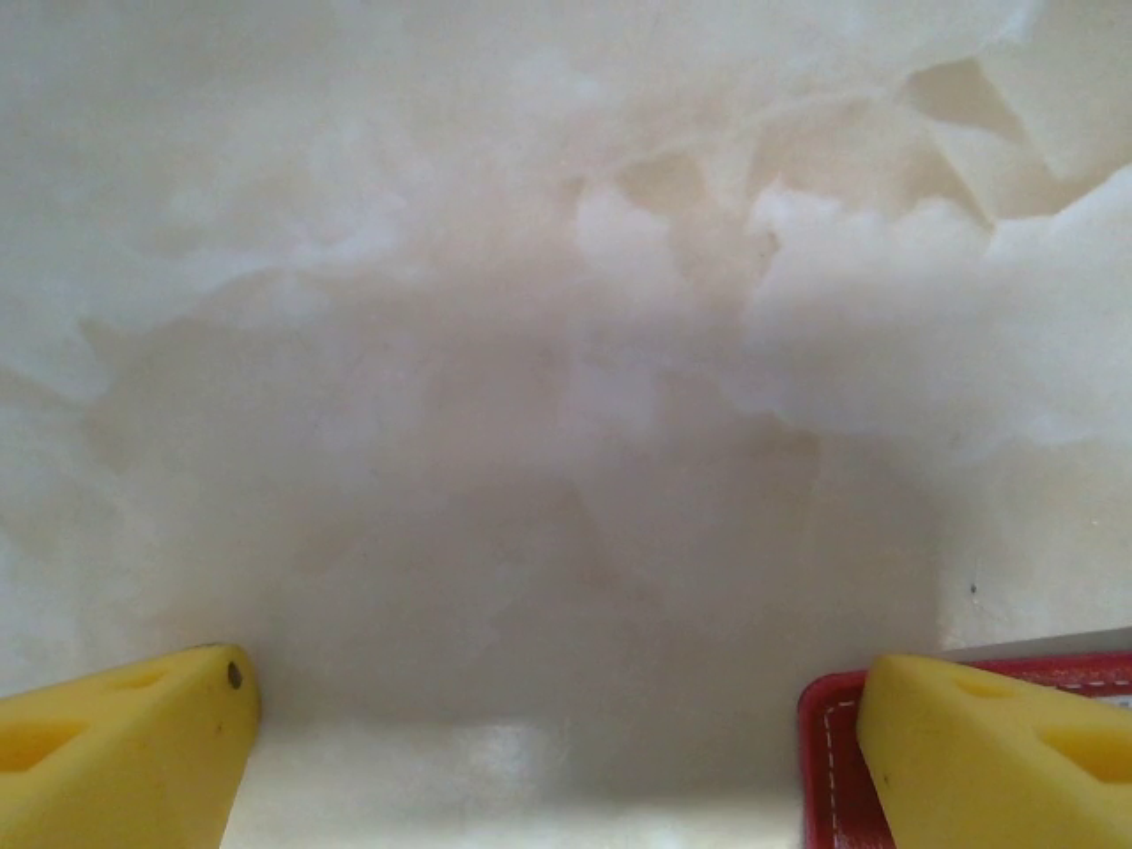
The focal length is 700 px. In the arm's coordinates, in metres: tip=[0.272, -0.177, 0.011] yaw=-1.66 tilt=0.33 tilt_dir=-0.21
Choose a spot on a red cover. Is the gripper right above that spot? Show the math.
Red cover: pixel (842, 805)
Where the gripper would land: (559, 680)
Offset right in the image ≈ 0.039 m
Offset up in the image ≈ -0.018 m
Image right, in the arm's axes = (cos(yaw), sin(yaw)) = (cos(-1.66), sin(-1.66)) = (-0.089, -0.996)
Image up, in the arm's axes = (-sin(yaw), cos(yaw)) = (0.996, -0.089)
Move = offset right × image right + offset up × image up = 0.039 × (-0.089, -0.996) + (-0.018) × (0.996, -0.089) = (-0.021, -0.037) m
New position = tip + move = (0.272, -0.177) + (-0.021, -0.037) = (0.251, -0.214) m
Distance to move = √((-0.021)² + (-0.037)²) = 0.043 m
Lined up (within 0.02 m)? 0.043 ≥ 0.02, so no
